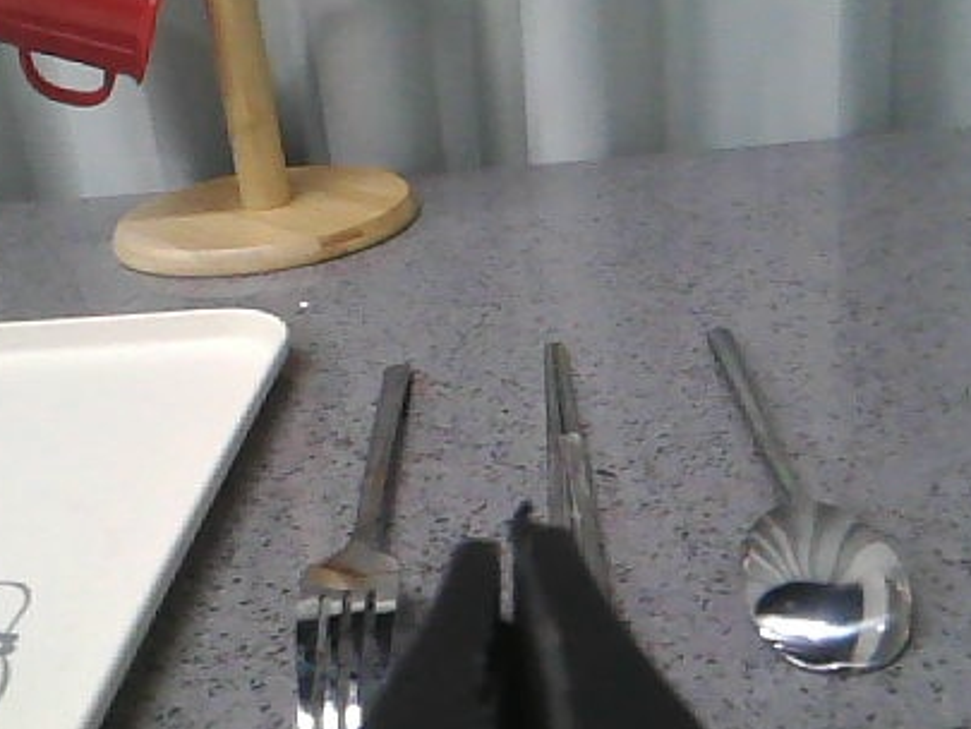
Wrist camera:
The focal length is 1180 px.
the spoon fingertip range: 6.9 inches.
